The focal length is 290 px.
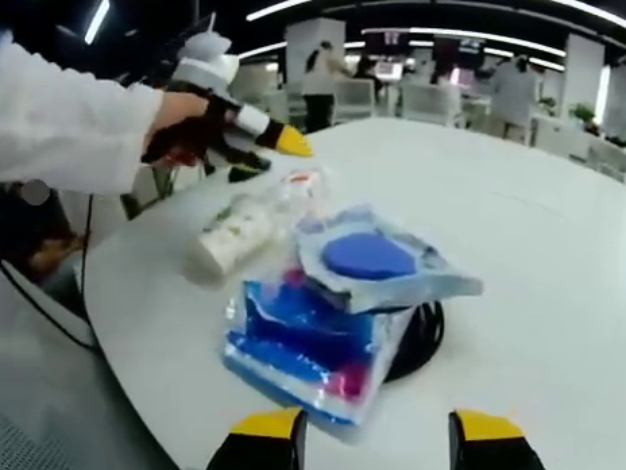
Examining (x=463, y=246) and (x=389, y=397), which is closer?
(x=389, y=397)

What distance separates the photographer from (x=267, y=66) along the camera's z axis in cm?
424.6

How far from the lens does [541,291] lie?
22.5cm

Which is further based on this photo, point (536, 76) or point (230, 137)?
point (536, 76)

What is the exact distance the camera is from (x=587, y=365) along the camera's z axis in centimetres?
13.9

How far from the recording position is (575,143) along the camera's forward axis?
6.483ft

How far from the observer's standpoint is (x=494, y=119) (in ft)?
7.41

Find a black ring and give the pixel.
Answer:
[422, 334]

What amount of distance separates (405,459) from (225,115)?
0.32 meters

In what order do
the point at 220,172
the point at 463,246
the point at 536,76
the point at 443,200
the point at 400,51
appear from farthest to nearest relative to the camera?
1. the point at 400,51
2. the point at 536,76
3. the point at 220,172
4. the point at 443,200
5. the point at 463,246

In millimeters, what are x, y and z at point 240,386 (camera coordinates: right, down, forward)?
(-60, 111, 191)

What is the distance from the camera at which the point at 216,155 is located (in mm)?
303

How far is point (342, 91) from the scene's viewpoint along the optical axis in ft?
9.17

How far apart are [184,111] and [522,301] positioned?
0.38 metres

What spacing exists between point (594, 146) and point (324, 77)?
3096 mm

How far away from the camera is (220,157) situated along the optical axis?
305 mm

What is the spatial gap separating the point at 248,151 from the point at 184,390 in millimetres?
239

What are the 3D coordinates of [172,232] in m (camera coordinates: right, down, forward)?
(-0.231, -0.011, 0.425)
